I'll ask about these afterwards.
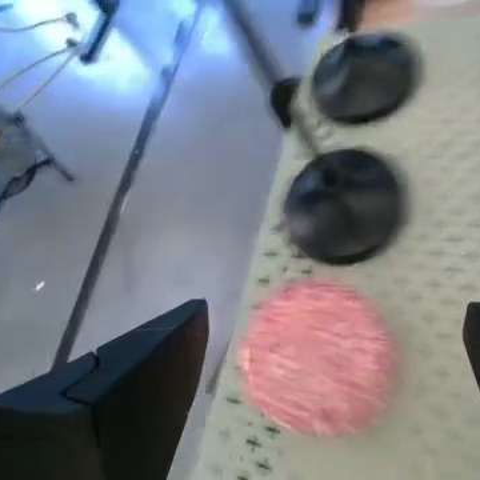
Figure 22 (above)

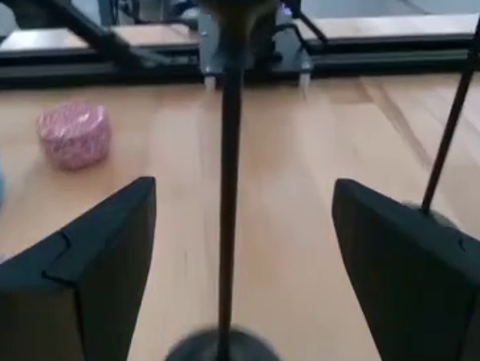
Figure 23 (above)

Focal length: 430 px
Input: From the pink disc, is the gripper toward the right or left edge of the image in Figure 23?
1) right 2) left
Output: 1) right
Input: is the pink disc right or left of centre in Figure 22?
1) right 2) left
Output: 1) right
